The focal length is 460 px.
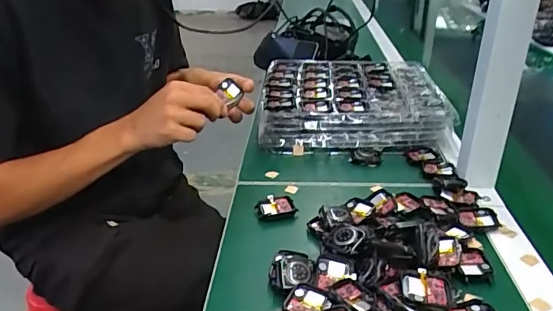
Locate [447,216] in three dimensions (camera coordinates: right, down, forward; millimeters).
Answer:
(197, 70, 531)

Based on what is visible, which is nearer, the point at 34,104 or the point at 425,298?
the point at 425,298

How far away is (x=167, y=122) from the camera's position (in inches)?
24.24

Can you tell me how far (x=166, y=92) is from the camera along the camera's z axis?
0.60 metres

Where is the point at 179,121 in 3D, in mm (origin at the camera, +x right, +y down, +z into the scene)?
(-133, -46, 632)

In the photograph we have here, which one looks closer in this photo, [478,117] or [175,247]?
[478,117]

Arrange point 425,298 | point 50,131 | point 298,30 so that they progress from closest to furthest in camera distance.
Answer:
point 425,298, point 50,131, point 298,30

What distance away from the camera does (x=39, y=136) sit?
623 mm

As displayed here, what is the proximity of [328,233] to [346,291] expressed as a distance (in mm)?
97

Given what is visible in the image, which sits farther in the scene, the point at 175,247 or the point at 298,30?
the point at 298,30

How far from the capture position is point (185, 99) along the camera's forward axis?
61.5 cm

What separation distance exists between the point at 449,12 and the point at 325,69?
1402 millimetres

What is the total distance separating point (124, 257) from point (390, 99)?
1.547 ft

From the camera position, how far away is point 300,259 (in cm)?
46.3

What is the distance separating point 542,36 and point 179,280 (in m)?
1.25

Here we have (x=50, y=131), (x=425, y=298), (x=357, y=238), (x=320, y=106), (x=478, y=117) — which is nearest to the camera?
(x=425, y=298)

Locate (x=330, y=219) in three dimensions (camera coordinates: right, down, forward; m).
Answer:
(0.061, 0.073, 0.527)

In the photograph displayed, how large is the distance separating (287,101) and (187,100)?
16.7 cm

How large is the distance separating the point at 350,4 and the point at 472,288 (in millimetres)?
1982

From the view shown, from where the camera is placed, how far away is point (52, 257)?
676 millimetres

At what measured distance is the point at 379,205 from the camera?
552 mm

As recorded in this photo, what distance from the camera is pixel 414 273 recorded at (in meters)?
0.42

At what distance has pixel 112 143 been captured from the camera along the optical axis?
643 mm
